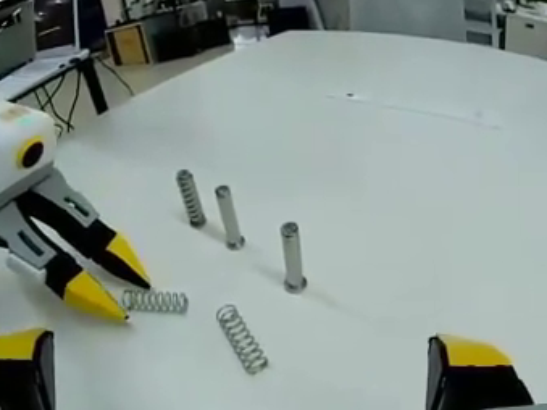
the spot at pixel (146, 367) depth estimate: 21 cm.
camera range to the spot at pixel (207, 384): 20 cm.
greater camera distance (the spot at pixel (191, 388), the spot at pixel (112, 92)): The spot at pixel (112, 92).
